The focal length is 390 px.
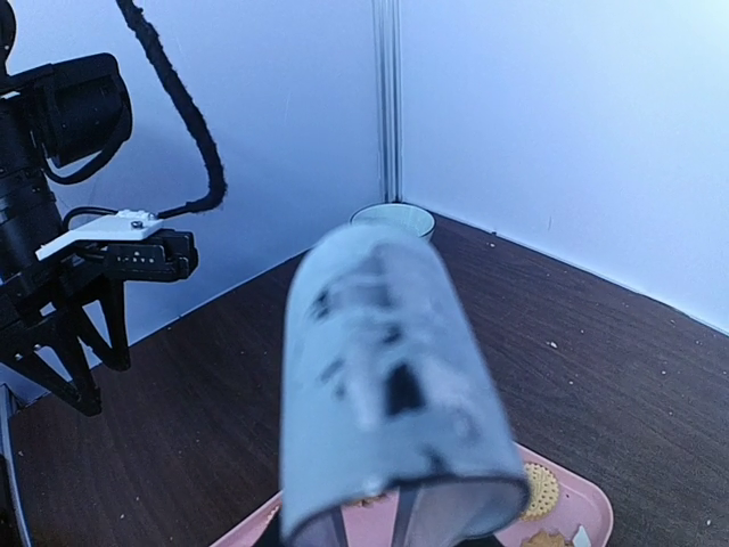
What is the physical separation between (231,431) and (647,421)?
393mm

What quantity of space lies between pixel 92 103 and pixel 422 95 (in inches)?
20.88

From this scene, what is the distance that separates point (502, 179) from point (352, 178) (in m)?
0.256

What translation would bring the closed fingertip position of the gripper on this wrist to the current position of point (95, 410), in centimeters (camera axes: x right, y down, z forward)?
(-17.6, 3.4, 9.9)

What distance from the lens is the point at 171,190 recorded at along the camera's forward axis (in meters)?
0.435

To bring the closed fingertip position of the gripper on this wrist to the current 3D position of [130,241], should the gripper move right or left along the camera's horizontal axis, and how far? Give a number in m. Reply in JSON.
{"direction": "left", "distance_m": 0.132}

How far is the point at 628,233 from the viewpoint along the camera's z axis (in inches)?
17.86

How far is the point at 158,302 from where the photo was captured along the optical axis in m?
0.463

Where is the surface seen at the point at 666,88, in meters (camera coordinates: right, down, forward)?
(0.360, -0.222, 0.336)

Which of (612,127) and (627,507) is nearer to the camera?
(627,507)

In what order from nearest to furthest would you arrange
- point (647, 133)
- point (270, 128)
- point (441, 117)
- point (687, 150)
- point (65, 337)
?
point (65, 337)
point (687, 150)
point (647, 133)
point (270, 128)
point (441, 117)

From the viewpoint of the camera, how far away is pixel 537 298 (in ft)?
1.499

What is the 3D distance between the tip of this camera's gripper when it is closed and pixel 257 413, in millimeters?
272

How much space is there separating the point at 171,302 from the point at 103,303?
10.66 inches

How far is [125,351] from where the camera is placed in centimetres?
24.2

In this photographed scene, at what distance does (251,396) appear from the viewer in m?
0.347

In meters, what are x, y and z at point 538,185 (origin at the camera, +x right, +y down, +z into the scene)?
(0.250, -0.128, 0.530)

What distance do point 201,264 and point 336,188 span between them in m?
0.263

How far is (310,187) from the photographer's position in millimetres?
601

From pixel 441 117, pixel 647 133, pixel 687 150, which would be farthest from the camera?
pixel 441 117

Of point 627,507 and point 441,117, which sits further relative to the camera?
point 441,117

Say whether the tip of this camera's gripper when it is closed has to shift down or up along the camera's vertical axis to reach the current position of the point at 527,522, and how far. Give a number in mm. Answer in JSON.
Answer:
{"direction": "down", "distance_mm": 132}

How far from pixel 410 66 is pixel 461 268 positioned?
0.355m

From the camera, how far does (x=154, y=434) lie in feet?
0.991

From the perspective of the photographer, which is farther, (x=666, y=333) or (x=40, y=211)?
(x=666, y=333)

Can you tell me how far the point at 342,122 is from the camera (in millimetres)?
599

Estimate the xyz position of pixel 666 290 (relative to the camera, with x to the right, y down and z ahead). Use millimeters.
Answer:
(419, 27, 435)
